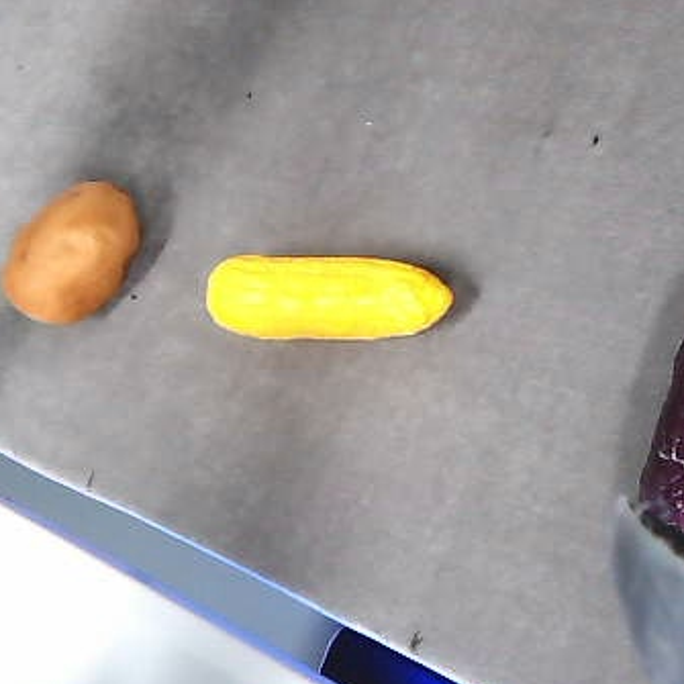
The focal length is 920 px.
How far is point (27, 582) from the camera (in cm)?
54.4
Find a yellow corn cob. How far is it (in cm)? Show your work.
Position in the image: (262, 297)
Edges: (207, 297), (452, 297)
Span in pixels = 452 − 207 = 245 px
Real span ≈ 12.9 cm
Depth = focal length × real span ÷ span in pixels = 920 × 12.9 ÷ 245 = 48.4 cm
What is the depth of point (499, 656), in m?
0.402
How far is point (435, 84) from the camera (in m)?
0.493
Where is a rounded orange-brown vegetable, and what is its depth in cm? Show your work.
Position in the image: (72, 252)
Edges: (20, 309), (131, 198)
Span in pixels = √((131 − 20)² + (309 − 198)²) = 157 px
Real span ≈ 9.3 cm
Depth = focal length × real span ÷ span in pixels = 920 × 9.3 ÷ 157 = 54.5 cm
